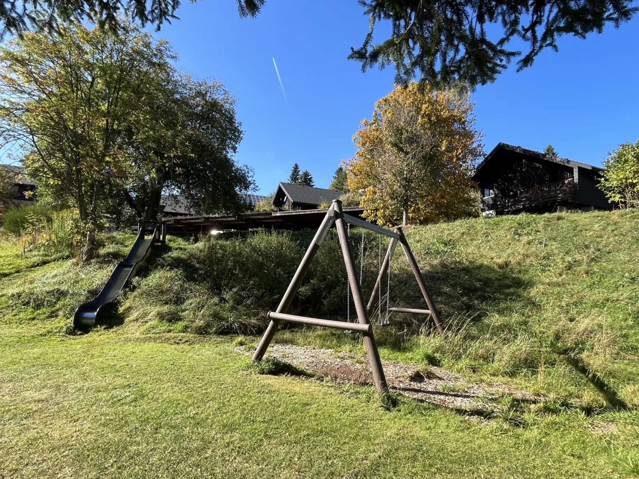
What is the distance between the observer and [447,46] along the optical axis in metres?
3.71

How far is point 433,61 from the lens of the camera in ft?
12.5

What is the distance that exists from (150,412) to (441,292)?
270 inches

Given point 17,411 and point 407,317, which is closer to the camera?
point 17,411

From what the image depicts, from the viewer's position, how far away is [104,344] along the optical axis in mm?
5334

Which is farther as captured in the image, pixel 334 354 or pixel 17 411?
pixel 334 354

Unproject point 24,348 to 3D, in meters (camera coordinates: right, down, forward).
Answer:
(-4.56, 1.69, 4.89)

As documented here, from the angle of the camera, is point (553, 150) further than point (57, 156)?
Yes

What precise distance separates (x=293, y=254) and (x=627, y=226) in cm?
1001

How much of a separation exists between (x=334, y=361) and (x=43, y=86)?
1053 centimetres

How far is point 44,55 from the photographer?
8.37m

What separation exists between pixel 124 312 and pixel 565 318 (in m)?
9.17

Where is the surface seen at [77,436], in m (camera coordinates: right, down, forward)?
(-1.89, 1.54, 2.48)

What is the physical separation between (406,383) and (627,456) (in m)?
2.04

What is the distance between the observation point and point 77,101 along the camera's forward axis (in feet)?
28.7

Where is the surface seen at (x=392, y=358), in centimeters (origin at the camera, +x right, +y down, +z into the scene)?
(120, 194, 507)

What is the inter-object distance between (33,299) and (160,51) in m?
7.77

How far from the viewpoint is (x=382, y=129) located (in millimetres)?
19597

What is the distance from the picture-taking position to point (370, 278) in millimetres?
8350

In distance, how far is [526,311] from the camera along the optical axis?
6531 millimetres

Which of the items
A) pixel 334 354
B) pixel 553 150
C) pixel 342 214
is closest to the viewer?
pixel 342 214

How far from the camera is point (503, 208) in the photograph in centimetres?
2092

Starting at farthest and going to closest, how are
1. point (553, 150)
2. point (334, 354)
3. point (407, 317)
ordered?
1. point (553, 150)
2. point (407, 317)
3. point (334, 354)
